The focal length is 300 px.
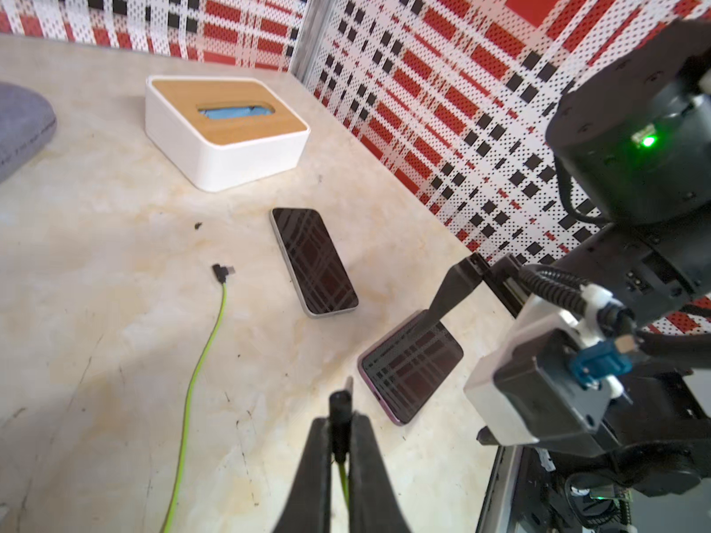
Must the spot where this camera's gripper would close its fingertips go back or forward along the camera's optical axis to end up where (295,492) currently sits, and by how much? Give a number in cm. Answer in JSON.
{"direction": "back", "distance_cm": 3.1}

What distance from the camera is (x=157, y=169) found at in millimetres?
329

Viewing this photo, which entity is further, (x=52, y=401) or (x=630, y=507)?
(x=630, y=507)

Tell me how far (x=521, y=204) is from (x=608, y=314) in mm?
513

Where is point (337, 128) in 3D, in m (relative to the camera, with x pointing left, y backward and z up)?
(0.040, -0.632, 0.274)

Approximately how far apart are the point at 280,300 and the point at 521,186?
494 millimetres

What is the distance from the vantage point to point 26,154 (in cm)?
24.8

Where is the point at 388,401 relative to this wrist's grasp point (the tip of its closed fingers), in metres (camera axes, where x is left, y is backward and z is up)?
(-0.037, -0.200, -0.073)

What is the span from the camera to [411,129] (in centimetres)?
64.5

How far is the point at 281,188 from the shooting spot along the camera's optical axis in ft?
1.373

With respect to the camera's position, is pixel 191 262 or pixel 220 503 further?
pixel 191 262

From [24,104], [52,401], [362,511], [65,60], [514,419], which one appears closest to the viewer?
[362,511]

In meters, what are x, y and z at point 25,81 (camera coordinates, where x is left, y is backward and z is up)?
(0.369, -0.311, 0.194)

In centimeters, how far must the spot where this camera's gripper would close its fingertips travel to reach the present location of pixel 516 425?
8.8

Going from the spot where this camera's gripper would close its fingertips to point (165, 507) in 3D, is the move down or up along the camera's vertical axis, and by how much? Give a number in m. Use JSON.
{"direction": "down", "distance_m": 0.090}

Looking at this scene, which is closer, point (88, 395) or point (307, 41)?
point (88, 395)

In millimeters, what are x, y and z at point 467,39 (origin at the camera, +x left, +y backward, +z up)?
(-195, -538, 375)

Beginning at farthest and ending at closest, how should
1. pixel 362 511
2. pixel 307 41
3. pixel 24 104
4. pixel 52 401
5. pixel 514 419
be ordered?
pixel 307 41, pixel 24 104, pixel 52 401, pixel 514 419, pixel 362 511

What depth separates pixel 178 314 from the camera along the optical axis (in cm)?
24.8

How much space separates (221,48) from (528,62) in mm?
560

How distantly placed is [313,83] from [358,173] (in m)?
0.340

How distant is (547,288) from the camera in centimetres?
15.9

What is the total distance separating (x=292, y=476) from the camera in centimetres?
22.4

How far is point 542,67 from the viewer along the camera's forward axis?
497 mm

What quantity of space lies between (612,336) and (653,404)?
228 millimetres

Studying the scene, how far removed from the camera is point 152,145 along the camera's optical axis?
1.130 ft

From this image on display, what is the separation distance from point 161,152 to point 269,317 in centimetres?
23.7
